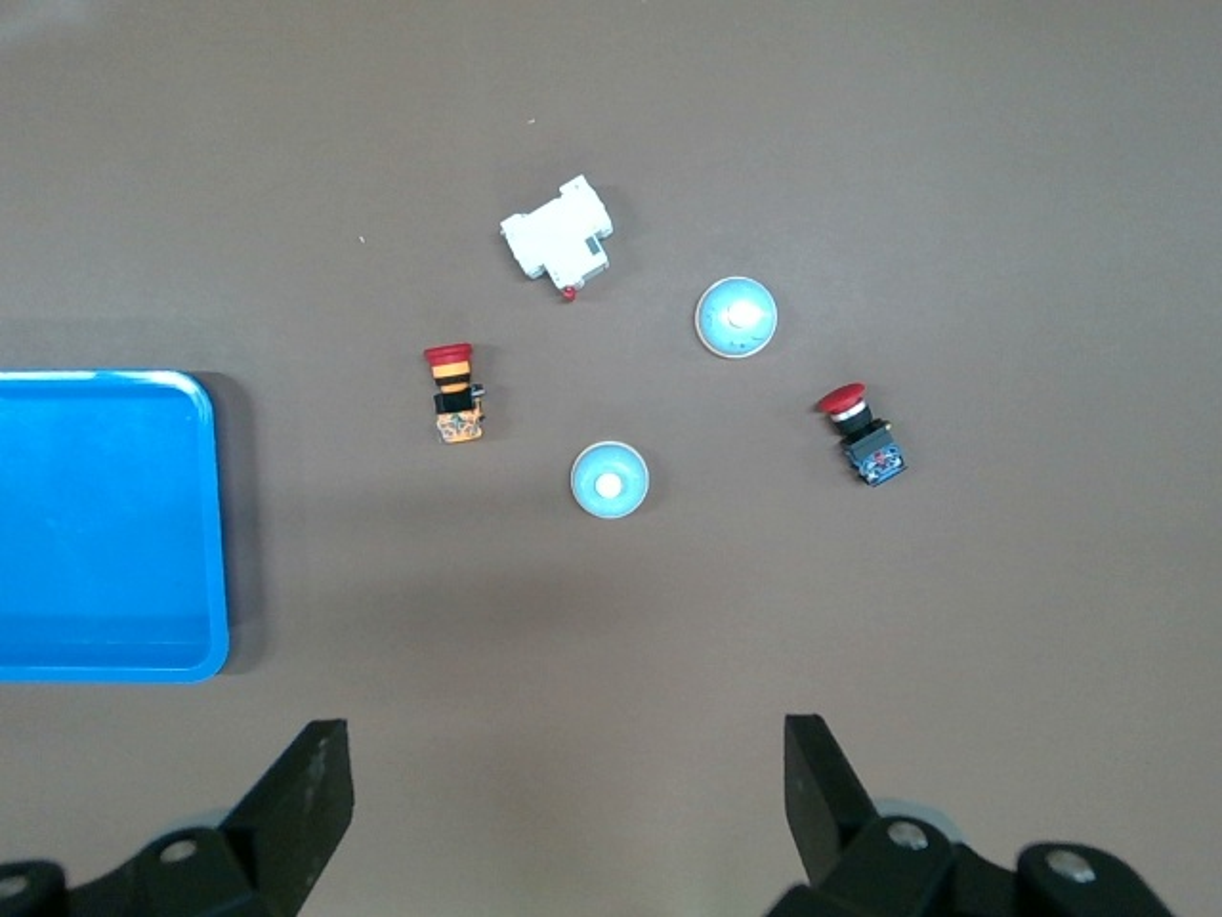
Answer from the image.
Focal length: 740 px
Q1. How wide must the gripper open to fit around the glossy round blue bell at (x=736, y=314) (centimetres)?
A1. Roughly 6.2 cm.

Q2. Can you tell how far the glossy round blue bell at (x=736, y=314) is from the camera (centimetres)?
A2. Roughly 56.0 cm.

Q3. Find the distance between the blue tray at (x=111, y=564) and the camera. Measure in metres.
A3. 0.638 m or so.

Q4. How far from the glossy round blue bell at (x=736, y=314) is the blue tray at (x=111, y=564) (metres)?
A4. approx 0.573 m

